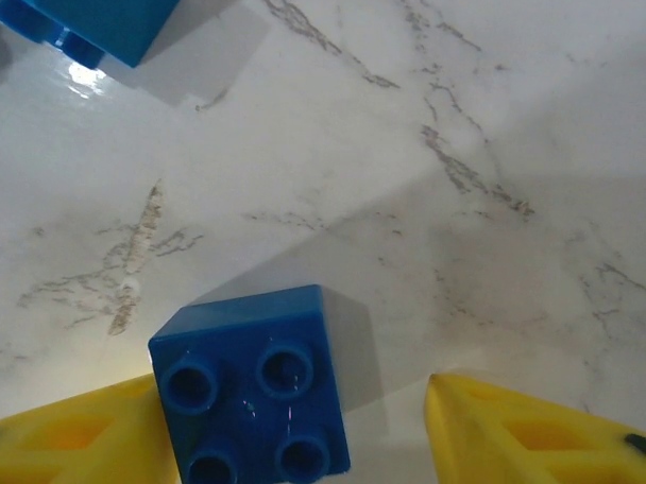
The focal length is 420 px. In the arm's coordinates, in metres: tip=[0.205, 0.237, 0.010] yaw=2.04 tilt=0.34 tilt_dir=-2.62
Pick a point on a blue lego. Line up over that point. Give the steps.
Blue lego: pixel (243, 367)
Going straight down, the gripper lands at: (308, 393)
Gap right in the picture ≈ -0.011 m
Gap up in the picture ≈ 0.013 m
Picture right, in the arm's axes = (cos(yaw), sin(yaw)) = (cos(2.04), sin(2.04)) = (-0.452, 0.892)
Picture up, in the arm's axes = (-sin(yaw), cos(yaw)) = (-0.892, -0.452)
Move = gap right × picture right + gap up × picture up = -0.011 × (-0.452, 0.892) + 0.013 × (-0.892, -0.452) = (-0.007, -0.016) m
Target = tip + move = (0.205, 0.237) + (-0.007, -0.016) = (0.198, 0.221) m
Distance to move = √((-0.007)² + (-0.016)²) = 0.017 m
Already lined up (within 0.02 m)? 0.017 < 0.02, so yes
